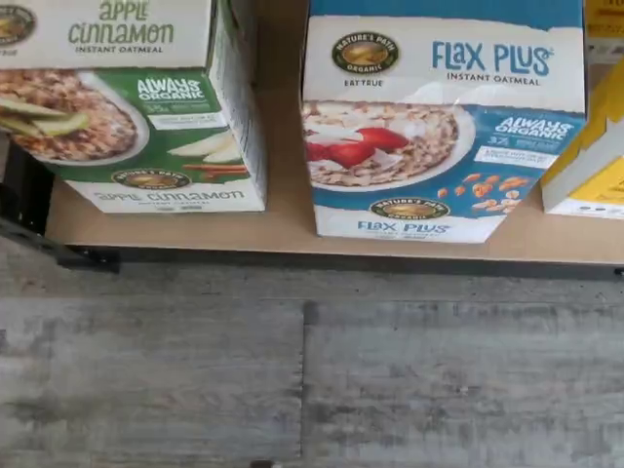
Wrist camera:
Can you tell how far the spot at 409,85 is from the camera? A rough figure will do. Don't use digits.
twenty-six centimetres
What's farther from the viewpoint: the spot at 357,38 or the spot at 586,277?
the spot at 586,277
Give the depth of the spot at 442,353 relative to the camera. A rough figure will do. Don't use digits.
fifty-one centimetres
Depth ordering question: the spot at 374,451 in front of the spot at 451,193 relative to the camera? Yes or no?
no
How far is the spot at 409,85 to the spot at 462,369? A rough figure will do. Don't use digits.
thirty-one centimetres
